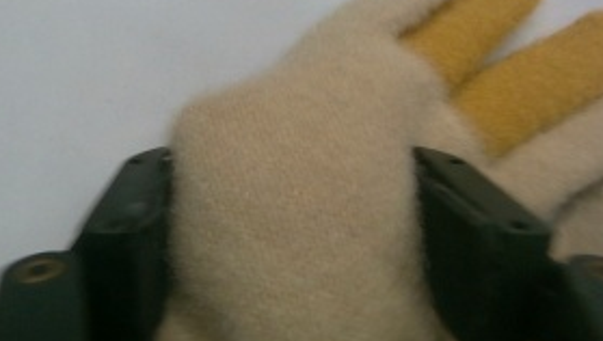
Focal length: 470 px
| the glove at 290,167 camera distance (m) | 0.09 |
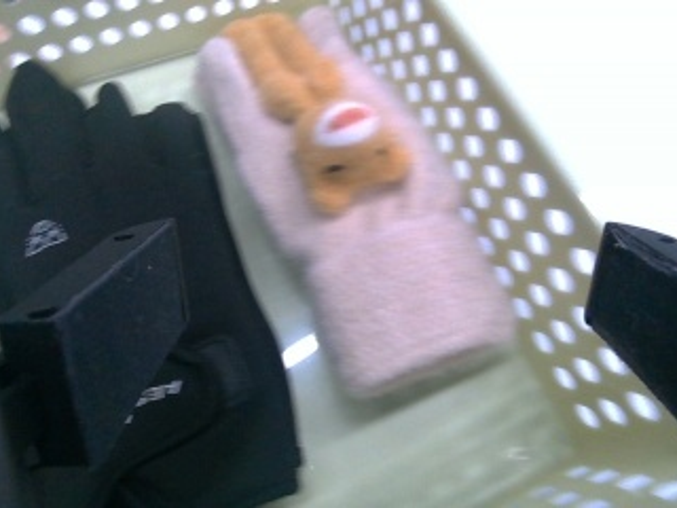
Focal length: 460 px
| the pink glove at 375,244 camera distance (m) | 0.17 |
